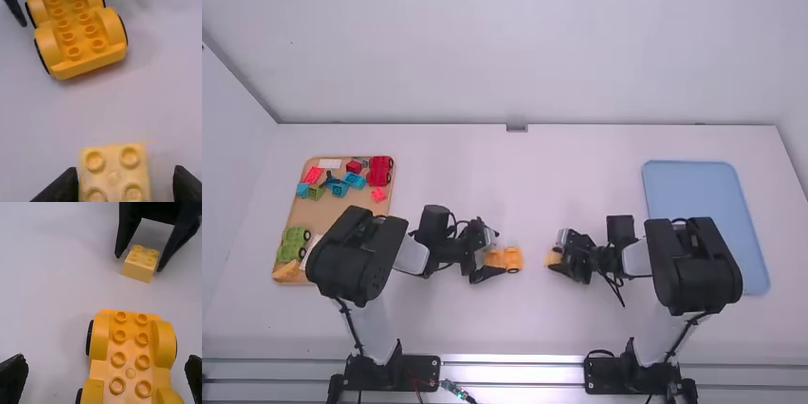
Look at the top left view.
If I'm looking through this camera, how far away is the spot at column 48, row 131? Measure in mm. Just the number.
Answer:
130
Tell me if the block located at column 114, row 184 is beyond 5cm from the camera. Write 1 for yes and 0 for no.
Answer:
1
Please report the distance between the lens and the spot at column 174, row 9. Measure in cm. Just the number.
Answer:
18
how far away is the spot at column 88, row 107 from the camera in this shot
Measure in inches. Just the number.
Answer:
5
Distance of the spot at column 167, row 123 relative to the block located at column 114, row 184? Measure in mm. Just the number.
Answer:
53
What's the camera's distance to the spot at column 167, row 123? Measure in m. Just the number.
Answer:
0.12
